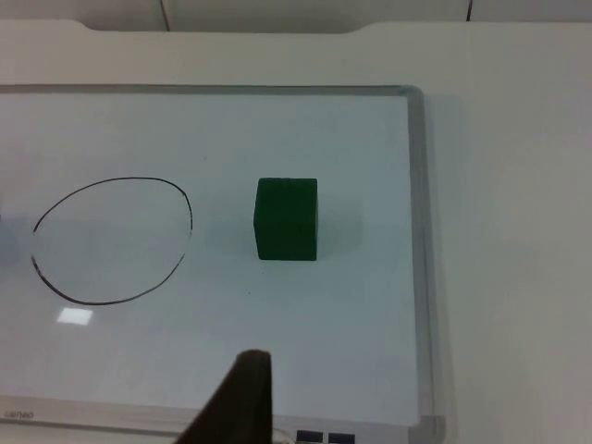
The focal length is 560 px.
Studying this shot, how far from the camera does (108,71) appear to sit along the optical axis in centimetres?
67.7

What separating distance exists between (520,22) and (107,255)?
540 millimetres

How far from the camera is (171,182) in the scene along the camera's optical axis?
539 millimetres

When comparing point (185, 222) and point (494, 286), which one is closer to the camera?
point (494, 286)

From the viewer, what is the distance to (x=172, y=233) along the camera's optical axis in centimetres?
49.8

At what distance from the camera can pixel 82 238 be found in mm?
503

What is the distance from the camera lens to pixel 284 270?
0.46 m

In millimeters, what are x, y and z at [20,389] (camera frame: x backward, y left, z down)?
(-414, 199, 111)

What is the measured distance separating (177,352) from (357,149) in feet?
0.86

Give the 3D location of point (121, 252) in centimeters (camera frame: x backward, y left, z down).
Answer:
(-48.8, 14.9, 1.3)

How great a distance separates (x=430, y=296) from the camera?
1.439 ft

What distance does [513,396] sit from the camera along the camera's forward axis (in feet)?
1.26

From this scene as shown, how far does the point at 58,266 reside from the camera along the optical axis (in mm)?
484

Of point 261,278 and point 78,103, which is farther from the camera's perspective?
point 78,103

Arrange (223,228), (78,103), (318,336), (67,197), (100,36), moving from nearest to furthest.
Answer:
(318,336) < (223,228) < (67,197) < (78,103) < (100,36)

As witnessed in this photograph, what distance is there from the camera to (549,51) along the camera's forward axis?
0.63 m

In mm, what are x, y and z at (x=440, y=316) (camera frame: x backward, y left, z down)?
(-428, -110, 60)

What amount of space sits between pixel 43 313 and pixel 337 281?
0.24 m

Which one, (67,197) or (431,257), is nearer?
(431,257)

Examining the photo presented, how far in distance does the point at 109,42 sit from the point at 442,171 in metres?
0.46

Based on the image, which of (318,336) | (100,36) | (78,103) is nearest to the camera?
(318,336)

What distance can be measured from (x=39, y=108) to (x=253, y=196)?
0.957ft

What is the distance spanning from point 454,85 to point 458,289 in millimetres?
266
